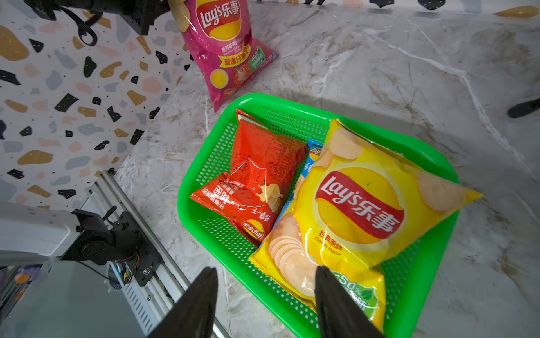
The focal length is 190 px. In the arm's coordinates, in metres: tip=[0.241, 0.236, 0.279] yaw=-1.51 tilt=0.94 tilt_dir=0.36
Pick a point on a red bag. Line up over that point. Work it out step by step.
Red bag: pixel (257, 181)
Where the gripper would land: (309, 266)
Offset right in the picture ≈ -0.090 m
Offset up in the picture ≈ 0.120 m
Picture right, in the arm's axes = (cos(yaw), sin(yaw)) = (cos(-1.51), sin(-1.51)) = (0.061, -0.998)
Picture up, in the arm's axes = (-sin(yaw), cos(yaw)) = (0.998, 0.061)
Move = offset right × picture right + offset up × picture up = -0.090 × (0.061, -0.998) + 0.120 × (0.998, 0.061) = (0.114, 0.097) m
Goal = tip + move = (0.241, 0.236) + (0.114, 0.097) = (0.355, 0.333) m
Length of the move = √(0.114² + 0.097²) = 0.150 m
Lined up before moving (within 0.02 m)? 0.150 ≥ 0.02, so no
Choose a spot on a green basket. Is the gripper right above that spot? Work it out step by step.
Green basket: pixel (183, 222)
Where the gripper would land: (309, 266)
Offset right in the picture ≈ -0.219 m
Offset up in the picture ≈ 0.058 m
Picture right, in the arm's axes = (cos(yaw), sin(yaw)) = (cos(-1.51), sin(-1.51)) = (0.061, -0.998)
Picture up, in the arm's axes = (-sin(yaw), cos(yaw)) = (0.998, 0.061)
Move = offset right × picture right + offset up × picture up = -0.219 × (0.061, -0.998) + 0.058 × (0.998, 0.061) = (0.045, 0.222) m
Goal = tip + move = (0.241, 0.236) + (0.045, 0.222) = (0.286, 0.458) m
Length of the move = √(0.045² + 0.222²) = 0.227 m
Lined up (within 0.02 m)? 0.227 ≥ 0.02, so no
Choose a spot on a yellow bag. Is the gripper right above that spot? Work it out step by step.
Yellow bag: pixel (359, 204)
Where the gripper would land: (309, 266)
Offset right in the picture ≈ 0.056 m
Offset up in the picture ≈ 0.055 m
Picture right, in the arm's axes = (cos(yaw), sin(yaw)) = (cos(-1.51), sin(-1.51)) = (0.061, -0.998)
Picture up, in the arm's axes = (-sin(yaw), cos(yaw)) = (0.998, 0.061)
Move = offset right × picture right + offset up × picture up = 0.056 × (0.061, -0.998) + 0.055 × (0.998, 0.061) = (0.058, -0.053) m
Goal = tip + move = (0.241, 0.236) + (0.058, -0.053) = (0.299, 0.183) m
Length of the move = √(0.058² + (-0.053)²) = 0.079 m
Lined up (within 0.02 m)? 0.079 ≥ 0.02, so no
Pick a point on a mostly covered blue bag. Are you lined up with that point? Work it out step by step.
Mostly covered blue bag: pixel (314, 149)
Where the gripper would land: (309, 266)
Offset right in the picture ≈ 0.008 m
Offset up in the picture ≈ 0.168 m
Picture right, in the arm's axes = (cos(yaw), sin(yaw)) = (cos(-1.51), sin(-1.51)) = (0.061, -0.998)
Picture up, in the arm's axes = (-sin(yaw), cos(yaw)) = (0.998, 0.061)
Move = offset right × picture right + offset up × picture up = 0.008 × (0.061, -0.998) + 0.168 × (0.998, 0.061) = (0.168, 0.002) m
Goal = tip + move = (0.241, 0.236) + (0.168, 0.002) = (0.409, 0.238) m
Length of the move = √(0.168² + 0.002²) = 0.168 m
Lined up (within 0.02 m)? 0.168 ≥ 0.02, so no
